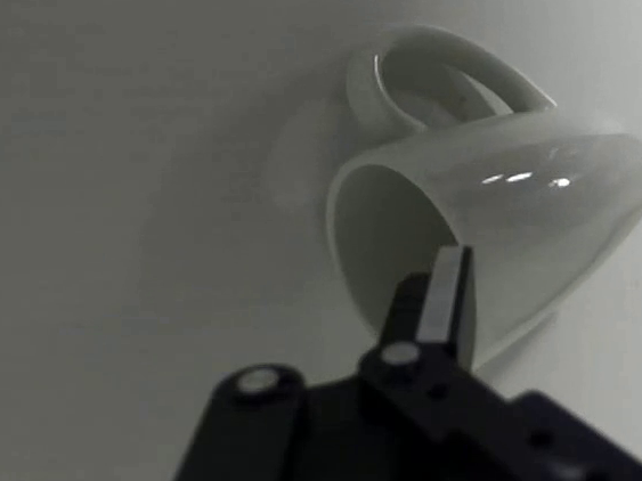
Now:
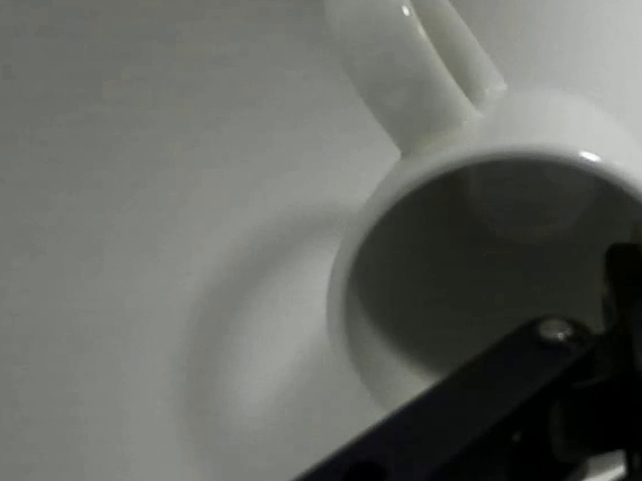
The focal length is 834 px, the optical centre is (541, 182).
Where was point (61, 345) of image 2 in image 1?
[99, 414]
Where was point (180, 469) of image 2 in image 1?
out of view
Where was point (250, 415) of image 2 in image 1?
out of view
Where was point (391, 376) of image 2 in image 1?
hidden
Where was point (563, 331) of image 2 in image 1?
on the gripper
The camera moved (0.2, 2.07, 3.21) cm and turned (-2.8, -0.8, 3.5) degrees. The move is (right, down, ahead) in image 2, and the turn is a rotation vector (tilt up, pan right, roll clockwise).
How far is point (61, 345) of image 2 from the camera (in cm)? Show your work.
In image 1: (99, 414)
Lens distortion: small
With the camera's turn undone = (99, 414) rotated by (2.8, 0.8, -3.5) degrees = (133, 395)
Disparity in x = 133 - 61 = 72 px
Pixels from centre = 133 - 541 = -408 px
Depth = (focal length · move right - pixels from centre · move ahead) / disparity = (834 · 0.2 - (-408) · 3.21) / 72 = (166.8 - (-1309.68)) / 72 = 1476.48 / 72 = 20.5 cm
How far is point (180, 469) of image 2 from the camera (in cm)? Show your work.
In image 1: out of view, so can't triangulate
Depth by eye ≈ 23.2 cm
